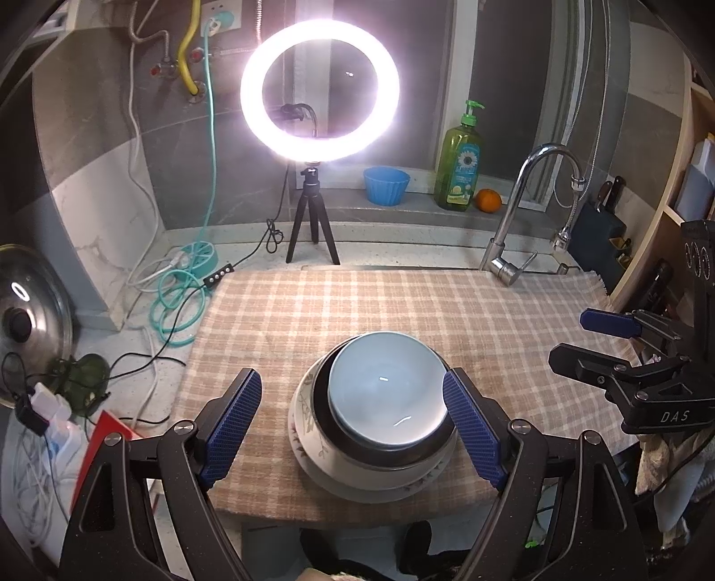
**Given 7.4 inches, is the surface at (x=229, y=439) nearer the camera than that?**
Yes

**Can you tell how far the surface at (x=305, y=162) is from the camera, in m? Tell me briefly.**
Seen from the camera, the surface at (x=305, y=162) lies at a depth of 0.439 metres.

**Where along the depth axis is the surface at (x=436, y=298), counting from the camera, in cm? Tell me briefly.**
The range from the camera to the surface at (x=436, y=298) is 48.3 centimetres.

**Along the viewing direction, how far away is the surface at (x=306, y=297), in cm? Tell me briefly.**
The z-distance from the camera to the surface at (x=306, y=297) is 47.0 centimetres.

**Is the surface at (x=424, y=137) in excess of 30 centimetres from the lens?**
Yes

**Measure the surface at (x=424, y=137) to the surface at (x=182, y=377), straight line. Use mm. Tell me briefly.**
Between the surface at (x=424, y=137) and the surface at (x=182, y=377), the distance is 752 millimetres.

